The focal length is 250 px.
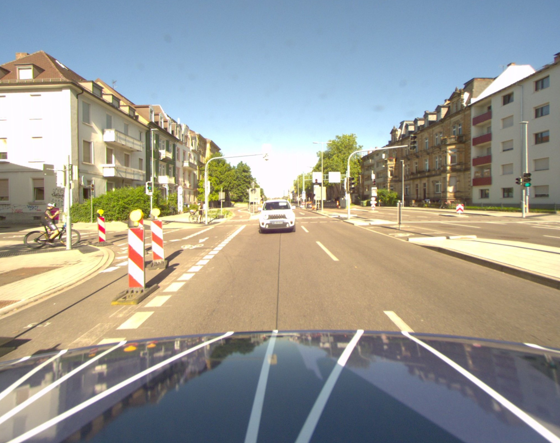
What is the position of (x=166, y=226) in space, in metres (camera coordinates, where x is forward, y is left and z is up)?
(18.85, 8.55, -0.36)

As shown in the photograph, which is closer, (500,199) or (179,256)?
(179,256)

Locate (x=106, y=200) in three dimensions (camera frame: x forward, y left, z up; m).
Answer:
(21.11, 14.80, 1.77)

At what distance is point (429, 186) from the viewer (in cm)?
4455

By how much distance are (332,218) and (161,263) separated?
680 inches

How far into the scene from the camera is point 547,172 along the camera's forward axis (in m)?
25.5

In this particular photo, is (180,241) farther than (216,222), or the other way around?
(216,222)

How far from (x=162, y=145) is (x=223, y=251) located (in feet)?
113

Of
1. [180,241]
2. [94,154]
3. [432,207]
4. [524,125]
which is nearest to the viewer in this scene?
[180,241]

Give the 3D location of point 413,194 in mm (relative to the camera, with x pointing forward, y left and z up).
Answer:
(49564, -25926, 5281)

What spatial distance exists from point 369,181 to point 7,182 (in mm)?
67845

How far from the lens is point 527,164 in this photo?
89.8 feet

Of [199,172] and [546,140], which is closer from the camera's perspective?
[546,140]

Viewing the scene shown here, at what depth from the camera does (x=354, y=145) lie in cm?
6714

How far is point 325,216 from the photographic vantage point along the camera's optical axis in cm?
2464

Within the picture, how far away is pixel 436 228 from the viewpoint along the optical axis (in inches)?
565

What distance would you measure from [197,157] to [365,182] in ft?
151

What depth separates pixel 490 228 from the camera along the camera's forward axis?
14205 millimetres

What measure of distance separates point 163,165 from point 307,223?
28696 millimetres

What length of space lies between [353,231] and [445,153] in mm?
33767

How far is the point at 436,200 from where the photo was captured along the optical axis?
41.3 m

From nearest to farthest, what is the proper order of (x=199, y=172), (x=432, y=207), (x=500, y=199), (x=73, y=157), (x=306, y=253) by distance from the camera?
1. (x=306, y=253)
2. (x=73, y=157)
3. (x=500, y=199)
4. (x=432, y=207)
5. (x=199, y=172)

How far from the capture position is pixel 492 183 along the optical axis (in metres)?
31.8
